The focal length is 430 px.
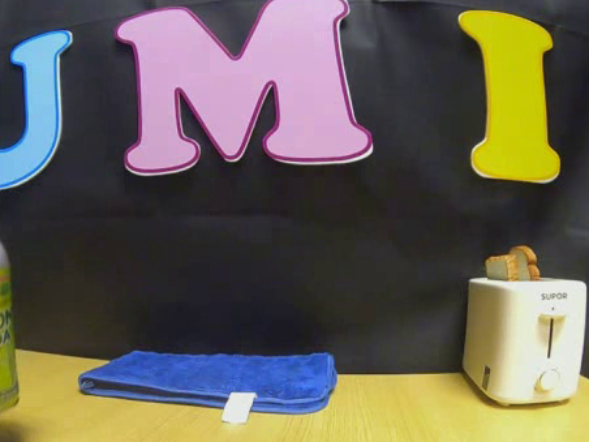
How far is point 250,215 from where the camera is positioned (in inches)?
23.23

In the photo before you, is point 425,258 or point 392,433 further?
point 425,258

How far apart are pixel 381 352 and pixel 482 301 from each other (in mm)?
181

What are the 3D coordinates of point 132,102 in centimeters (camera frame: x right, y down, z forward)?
(-23.7, -21.6, 58.9)

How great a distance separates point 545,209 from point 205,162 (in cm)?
50.8

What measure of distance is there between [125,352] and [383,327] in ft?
1.401

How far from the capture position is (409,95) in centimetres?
54.6

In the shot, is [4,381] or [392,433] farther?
[392,433]

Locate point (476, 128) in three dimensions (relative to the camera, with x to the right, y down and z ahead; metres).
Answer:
(0.261, -0.152, 0.538)

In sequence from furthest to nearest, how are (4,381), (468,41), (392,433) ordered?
(468,41), (392,433), (4,381)

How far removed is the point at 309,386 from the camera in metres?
0.486

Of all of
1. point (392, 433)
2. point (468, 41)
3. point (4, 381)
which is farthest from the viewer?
point (468, 41)

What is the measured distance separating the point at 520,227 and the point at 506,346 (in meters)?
0.213

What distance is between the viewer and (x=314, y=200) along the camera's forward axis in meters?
0.580

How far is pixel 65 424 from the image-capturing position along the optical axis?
35.6 cm

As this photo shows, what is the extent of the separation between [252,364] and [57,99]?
0.581 meters

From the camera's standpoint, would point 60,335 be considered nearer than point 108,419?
No

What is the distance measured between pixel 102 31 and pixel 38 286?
0.522 m

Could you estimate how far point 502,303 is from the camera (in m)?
0.447

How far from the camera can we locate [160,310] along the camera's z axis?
61.4 centimetres

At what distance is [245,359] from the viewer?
599 millimetres

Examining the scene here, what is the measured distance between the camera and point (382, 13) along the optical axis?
1.763 ft

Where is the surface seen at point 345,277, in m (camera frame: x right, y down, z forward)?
(0.075, 0.088, 0.588)
